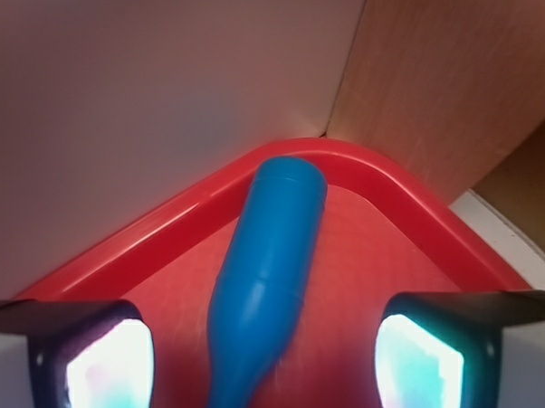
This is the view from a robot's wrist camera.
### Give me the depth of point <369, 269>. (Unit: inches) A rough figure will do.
I'd say 6 in.

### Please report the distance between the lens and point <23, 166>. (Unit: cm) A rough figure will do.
Roughly 9 cm from the viewpoint.

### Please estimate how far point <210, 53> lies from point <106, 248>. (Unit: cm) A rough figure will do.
9 cm or so.

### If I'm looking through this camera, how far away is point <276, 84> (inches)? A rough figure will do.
Maybe 5 in.

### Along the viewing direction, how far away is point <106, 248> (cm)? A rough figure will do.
13 cm or so.

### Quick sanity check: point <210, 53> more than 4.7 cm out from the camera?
Yes

